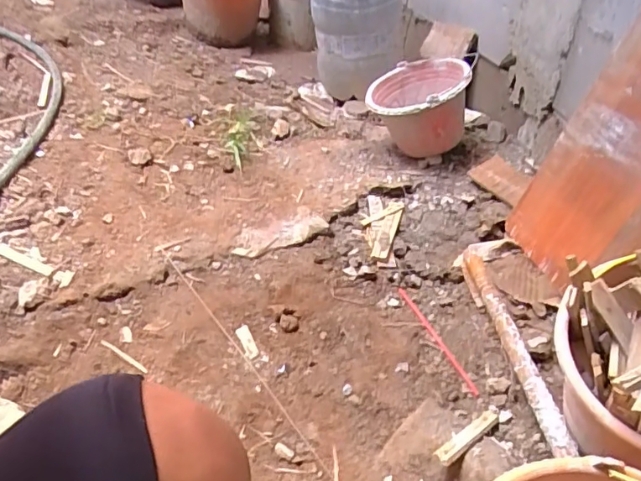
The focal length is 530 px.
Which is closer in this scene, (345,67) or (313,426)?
(313,426)

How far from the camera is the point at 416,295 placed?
1.026 meters

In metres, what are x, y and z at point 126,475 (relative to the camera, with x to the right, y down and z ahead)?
(-0.094, 0.115, 0.267)

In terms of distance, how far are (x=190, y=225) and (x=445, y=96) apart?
0.630 meters

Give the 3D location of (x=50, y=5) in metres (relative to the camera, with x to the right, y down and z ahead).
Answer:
(-1.015, -0.888, 2.069)

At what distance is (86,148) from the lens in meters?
1.334

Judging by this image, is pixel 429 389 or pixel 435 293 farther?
pixel 435 293

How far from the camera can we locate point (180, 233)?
1.099 metres

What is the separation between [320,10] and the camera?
5.298ft

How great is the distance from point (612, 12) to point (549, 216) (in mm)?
426

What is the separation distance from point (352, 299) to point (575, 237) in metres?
0.428

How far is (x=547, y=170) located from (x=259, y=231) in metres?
0.587

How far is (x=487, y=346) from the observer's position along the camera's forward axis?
0.917 m

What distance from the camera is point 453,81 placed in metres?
1.303

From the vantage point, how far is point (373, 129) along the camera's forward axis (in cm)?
151.8

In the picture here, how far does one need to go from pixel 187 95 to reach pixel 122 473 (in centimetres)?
148.3

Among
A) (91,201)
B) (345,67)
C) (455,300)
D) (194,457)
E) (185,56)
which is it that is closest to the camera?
(194,457)

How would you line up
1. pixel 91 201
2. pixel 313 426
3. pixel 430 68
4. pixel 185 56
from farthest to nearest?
pixel 185 56 > pixel 430 68 > pixel 91 201 > pixel 313 426

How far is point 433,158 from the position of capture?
4.413 ft

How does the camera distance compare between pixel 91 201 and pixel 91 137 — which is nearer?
pixel 91 201

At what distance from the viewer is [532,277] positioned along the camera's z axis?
3.334ft

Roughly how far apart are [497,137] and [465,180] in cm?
25.1

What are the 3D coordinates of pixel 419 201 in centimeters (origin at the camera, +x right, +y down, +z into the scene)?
(22.7, -9.0, 120.2)
